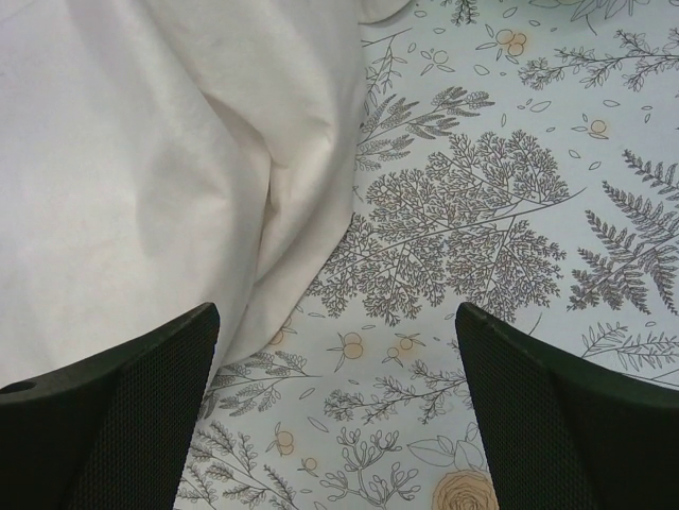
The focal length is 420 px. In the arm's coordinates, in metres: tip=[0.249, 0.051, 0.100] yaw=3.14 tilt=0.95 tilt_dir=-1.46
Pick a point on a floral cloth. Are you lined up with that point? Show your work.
Floral cloth: pixel (517, 186)
Where the gripper would land if lowered straight down: (363, 304)
Offset right in the image ~ 0.086 m
Offset up in the image ~ 0.065 m
Image right, in the arm's axes = (cos(yaw), sin(yaw)) = (cos(3.14), sin(3.14)) = (-1.000, 0.002)
Image up, in the arm's axes = (-sin(yaw), cos(yaw)) = (-0.002, -1.000)
Move = offset right * image right + offset up * image up = 0.086 * (-1.000, 0.002) + 0.065 * (-0.002, -1.000) = (-0.086, -0.065) m
Target = tip + move = (0.249, 0.051) + (-0.086, -0.065) = (0.163, -0.014) m
Length of the move = sqrt((-0.086)**2 + (-0.065)**2) = 0.108 m
Lined up (within 0.02 m)? 0.108 >= 0.02, so no
